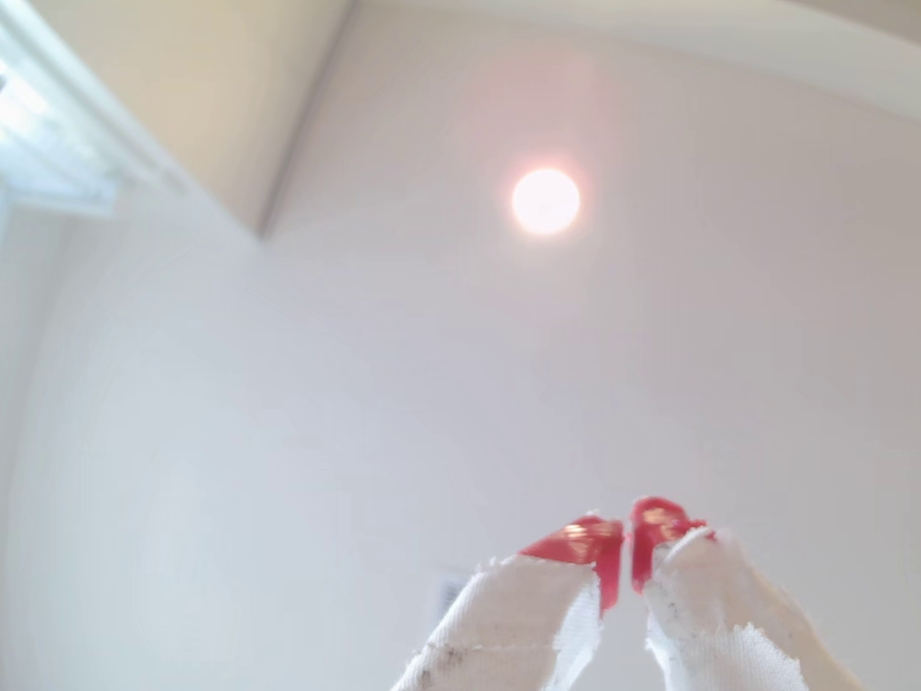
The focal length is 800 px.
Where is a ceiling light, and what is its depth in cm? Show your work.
Position in the image: (544, 201)
Opposite edges: (514, 214), (578, 188)
Size in the image = √((578 − 514)² + (214 − 188)²) = 69 px
Physical size ≈ 6.8 cm
Depth = focal length × physical size ÷ size in the image = 800 × 6.8 ÷ 69 = 78.8 cm
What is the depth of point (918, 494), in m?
0.724
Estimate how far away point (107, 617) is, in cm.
74.4
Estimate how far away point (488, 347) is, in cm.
75.7
